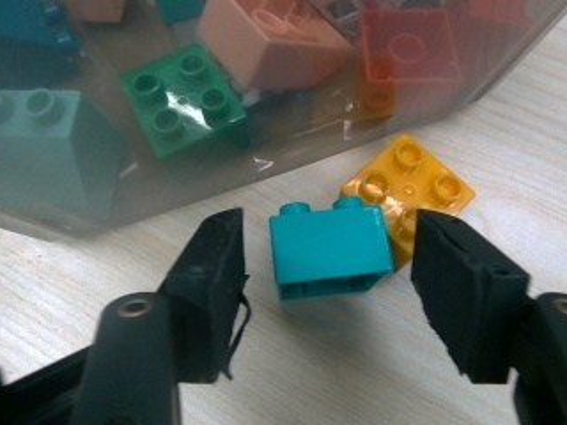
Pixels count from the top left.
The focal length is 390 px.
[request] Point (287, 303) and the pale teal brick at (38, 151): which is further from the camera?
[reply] point (287, 303)
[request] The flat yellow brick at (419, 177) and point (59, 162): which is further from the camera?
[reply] flat yellow brick at (419, 177)
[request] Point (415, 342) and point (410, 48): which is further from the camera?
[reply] point (415, 342)
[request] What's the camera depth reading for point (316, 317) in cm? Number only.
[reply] 12.8
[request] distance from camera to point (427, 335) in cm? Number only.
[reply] 12.5
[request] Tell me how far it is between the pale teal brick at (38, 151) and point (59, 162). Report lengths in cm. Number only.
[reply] 0.6
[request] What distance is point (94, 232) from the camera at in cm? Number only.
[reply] 12.9
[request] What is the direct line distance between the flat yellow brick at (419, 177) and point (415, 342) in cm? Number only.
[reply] 5.4
